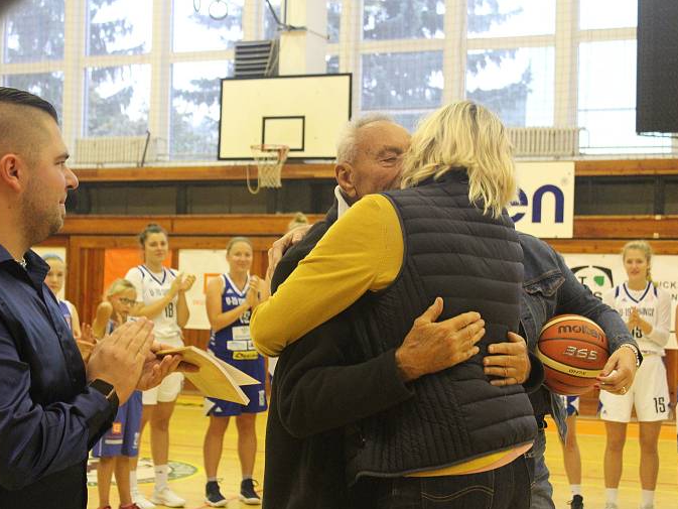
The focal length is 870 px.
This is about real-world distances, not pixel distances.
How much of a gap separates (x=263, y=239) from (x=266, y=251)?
220mm

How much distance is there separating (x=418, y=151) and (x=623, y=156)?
10.5 m

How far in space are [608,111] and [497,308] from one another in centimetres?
1114

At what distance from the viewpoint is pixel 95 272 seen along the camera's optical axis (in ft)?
45.0

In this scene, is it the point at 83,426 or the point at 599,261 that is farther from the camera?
the point at 599,261

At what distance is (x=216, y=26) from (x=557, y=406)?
13016 millimetres

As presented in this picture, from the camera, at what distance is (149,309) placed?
6.99m

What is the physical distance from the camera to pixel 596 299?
3.12 m

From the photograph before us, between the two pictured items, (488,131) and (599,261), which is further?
(599,261)

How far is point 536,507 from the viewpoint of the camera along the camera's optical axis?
2.77 metres

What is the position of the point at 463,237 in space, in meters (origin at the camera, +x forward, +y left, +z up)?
(2.16, -0.31, 0.04)

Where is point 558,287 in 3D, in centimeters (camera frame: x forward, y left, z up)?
(295, -74, -11)

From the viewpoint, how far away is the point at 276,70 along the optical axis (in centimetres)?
1210

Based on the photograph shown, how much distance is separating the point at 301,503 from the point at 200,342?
1094cm

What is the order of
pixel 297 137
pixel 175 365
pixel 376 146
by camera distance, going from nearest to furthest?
1. pixel 175 365
2. pixel 376 146
3. pixel 297 137

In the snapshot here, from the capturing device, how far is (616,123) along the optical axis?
41.0ft

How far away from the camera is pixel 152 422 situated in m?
6.69

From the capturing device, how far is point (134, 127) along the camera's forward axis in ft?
49.0

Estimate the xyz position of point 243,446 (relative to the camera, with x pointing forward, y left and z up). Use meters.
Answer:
(6.85, 0.76, -1.51)

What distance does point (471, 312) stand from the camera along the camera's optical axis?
6.96 feet

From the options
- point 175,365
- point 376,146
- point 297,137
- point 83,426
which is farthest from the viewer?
point 297,137

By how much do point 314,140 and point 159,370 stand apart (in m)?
9.04

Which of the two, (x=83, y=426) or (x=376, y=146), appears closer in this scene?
(x=83, y=426)
